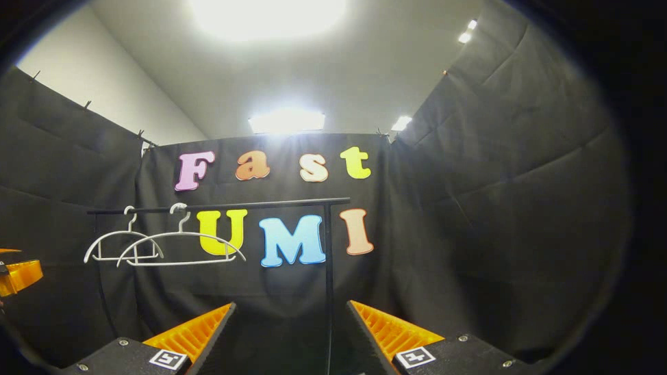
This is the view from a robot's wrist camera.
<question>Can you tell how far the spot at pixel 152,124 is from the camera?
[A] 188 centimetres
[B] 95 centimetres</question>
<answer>[A] 188 centimetres</answer>
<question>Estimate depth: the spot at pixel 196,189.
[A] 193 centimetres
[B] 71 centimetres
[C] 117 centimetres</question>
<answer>[C] 117 centimetres</answer>
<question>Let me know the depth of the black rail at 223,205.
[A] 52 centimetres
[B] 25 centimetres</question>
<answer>[A] 52 centimetres</answer>
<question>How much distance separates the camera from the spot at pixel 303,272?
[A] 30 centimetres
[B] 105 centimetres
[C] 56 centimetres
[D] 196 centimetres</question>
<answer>[B] 105 centimetres</answer>
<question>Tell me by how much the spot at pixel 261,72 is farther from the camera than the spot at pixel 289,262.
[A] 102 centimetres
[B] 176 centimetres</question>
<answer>[A] 102 centimetres</answer>
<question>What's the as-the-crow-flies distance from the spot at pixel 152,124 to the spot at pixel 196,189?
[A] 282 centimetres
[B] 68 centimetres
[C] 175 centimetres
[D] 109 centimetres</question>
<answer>[C] 175 centimetres</answer>
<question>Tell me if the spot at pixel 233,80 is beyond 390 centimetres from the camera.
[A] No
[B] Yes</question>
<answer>[A] No</answer>
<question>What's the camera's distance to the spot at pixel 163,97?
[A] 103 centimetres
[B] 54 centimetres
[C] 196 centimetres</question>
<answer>[C] 196 centimetres</answer>
